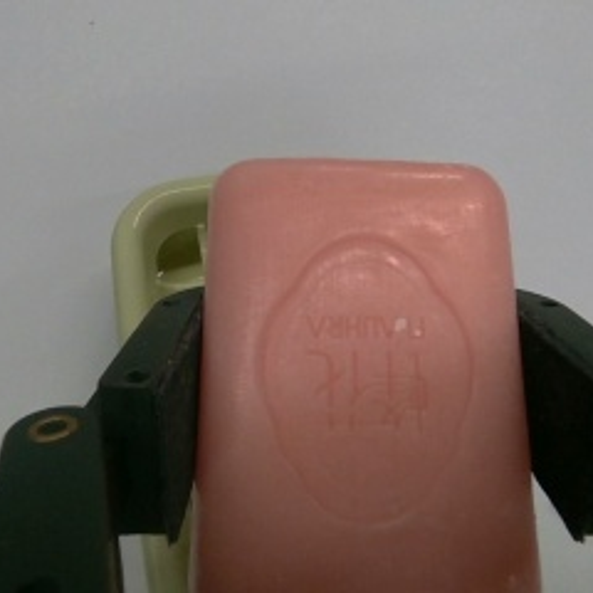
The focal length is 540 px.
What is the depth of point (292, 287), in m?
0.081
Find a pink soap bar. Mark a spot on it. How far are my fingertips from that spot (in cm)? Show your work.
Where the fingertips would meet: at (342, 332), depth ≈ 11.4 cm
Pink soap bar: at (364, 475), depth ≈ 7.6 cm
Ahead = object depth - fingertip depth = 7.6 - 11.4 = -3.8 cm
Right of the fingertips ≈ 0.0 cm
Down from the fingertips ≈ 1.8 cm
Straight-line distance = sqrt(ahead^2 + right^2 + down^2) = sqrt((-3.8)^2 + 0.0^2 + 1.8^2) = 4.2 cm
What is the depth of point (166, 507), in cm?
7.2
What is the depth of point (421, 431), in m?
0.077
